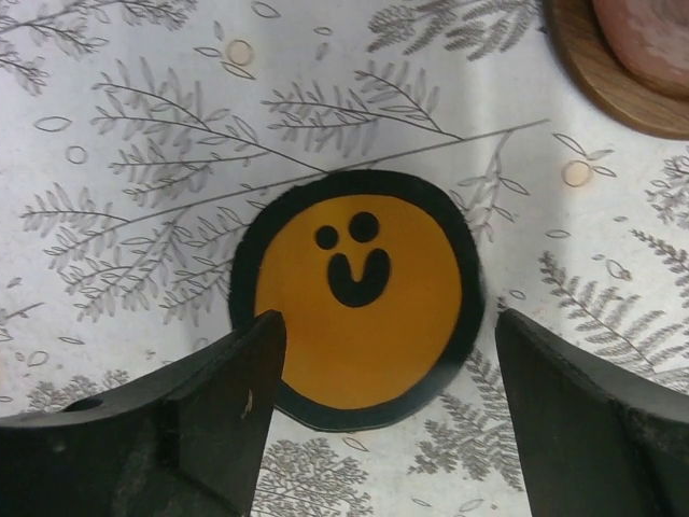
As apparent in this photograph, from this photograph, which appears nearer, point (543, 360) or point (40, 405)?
point (543, 360)

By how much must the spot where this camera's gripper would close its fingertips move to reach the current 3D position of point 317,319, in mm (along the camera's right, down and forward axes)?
(-24, 0, 7)

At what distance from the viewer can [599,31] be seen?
4.75 inches

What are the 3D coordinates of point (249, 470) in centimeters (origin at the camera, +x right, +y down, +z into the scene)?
(-2.3, 5.2, 11.6)

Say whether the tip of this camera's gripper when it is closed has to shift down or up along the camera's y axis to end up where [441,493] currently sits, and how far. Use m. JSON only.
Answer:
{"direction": "down", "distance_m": 0.065}

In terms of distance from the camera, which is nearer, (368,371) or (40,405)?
(368,371)

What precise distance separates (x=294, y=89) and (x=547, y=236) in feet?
0.294

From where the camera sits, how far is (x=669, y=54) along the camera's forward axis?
0.098 meters

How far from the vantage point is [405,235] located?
14.6 cm

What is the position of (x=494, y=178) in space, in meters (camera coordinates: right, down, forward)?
(0.046, -0.025, 0.139)

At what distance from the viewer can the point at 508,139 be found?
13.6 cm

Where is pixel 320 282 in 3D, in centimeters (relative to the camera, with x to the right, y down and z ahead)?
(-0.7, 0.8, 15.3)

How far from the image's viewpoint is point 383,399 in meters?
0.159

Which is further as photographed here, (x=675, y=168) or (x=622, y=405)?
(x=675, y=168)

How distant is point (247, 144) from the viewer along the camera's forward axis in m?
0.148

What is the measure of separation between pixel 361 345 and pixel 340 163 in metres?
0.059

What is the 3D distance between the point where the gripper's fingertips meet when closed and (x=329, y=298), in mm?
21

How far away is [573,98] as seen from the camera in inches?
5.15

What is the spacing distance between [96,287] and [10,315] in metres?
0.034

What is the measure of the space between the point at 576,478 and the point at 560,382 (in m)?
0.018

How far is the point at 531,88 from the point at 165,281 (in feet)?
0.430

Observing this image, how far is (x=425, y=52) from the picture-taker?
0.441 feet

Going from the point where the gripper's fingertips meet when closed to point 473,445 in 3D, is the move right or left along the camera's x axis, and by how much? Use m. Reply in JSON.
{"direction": "right", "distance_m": 0.030}

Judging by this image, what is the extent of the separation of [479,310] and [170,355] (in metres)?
0.107

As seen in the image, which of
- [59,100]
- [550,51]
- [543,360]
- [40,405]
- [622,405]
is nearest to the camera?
[622,405]

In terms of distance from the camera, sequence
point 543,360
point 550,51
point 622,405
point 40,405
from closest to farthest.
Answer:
point 622,405 → point 543,360 → point 550,51 → point 40,405

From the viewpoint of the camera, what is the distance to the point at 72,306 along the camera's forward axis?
0.168 m
